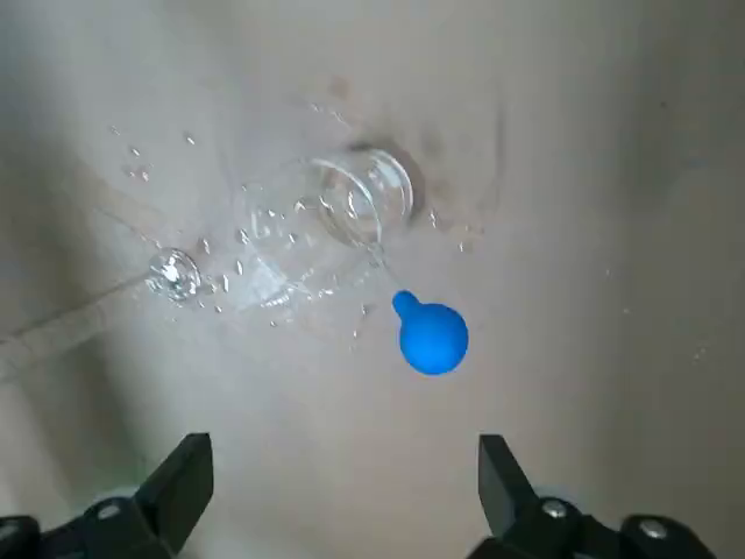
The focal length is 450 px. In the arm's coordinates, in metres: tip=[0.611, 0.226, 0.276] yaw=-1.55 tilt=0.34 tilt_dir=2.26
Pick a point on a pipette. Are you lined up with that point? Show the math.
Pipette: at (433, 338)
Going straight down, the gripper lands at: (396, 346)
Offset right in the picture ~ 0.018 m
Offset up in the picture ~ 0.010 m
Picture right, in the arm's axes = (cos(yaw), sin(yaw)) = (cos(-1.55), sin(-1.55)) = (0.021, -1.000)
Picture up, in the arm's axes = (-sin(yaw), cos(yaw)) = (1.000, 0.021)
Move = offset right * picture right + offset up * picture up = 0.018 * (0.021, -1.000) + 0.010 * (1.000, 0.021) = (0.010, -0.018) m
New position = tip + move = (0.611, 0.226) + (0.010, -0.018) = (0.621, 0.208) m
Distance to move = sqrt(0.010**2 + (-0.018)**2) = 0.021 m
Lined up (within 0.02 m)? 0.021 >= 0.02, so no
